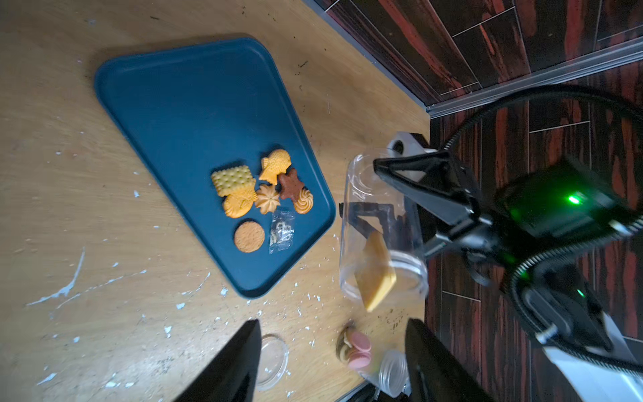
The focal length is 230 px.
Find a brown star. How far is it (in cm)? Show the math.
Location: (289, 180)
Edge pixels: (283, 174), (297, 201)
Size in pixels = sqrt((297 - 283)**2 + (201 - 174)**2) = 30 px
Actual size ~ 4.7 cm
Depth = focal length * actual size / size in pixels = 230 * 4.7 / 30 = 36.0 cm
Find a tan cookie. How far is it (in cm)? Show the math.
Location: (248, 235)
Edge pixels: (238, 226), (259, 247)
Size in pixels = sqrt((259 - 238)**2 + (247 - 226)**2) = 30 px
Actual size ~ 4.2 cm
Depth = focal length * actual size / size in pixels = 230 * 4.2 / 30 = 32.2 cm
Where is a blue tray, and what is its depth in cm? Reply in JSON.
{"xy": [199, 108], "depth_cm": 28.8}
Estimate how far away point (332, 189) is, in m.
0.46
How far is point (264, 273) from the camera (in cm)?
34.6
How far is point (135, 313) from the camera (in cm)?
24.4
